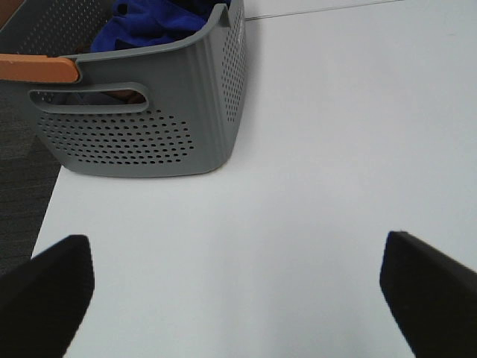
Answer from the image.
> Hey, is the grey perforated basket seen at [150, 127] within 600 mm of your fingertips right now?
Yes.
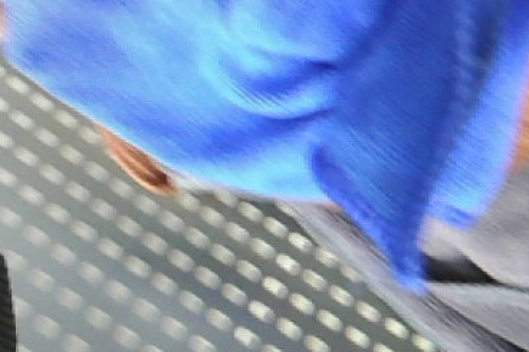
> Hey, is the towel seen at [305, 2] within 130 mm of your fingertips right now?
Yes.
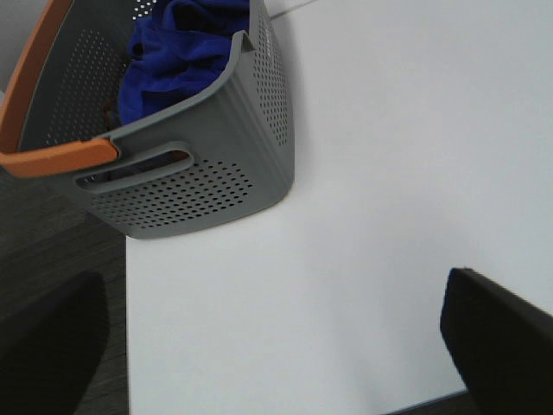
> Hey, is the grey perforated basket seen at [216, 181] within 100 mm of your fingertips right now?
No.
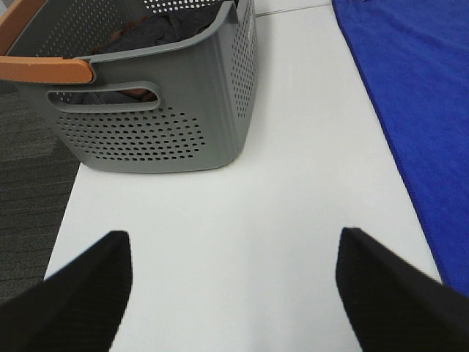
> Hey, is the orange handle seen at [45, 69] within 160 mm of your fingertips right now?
No.
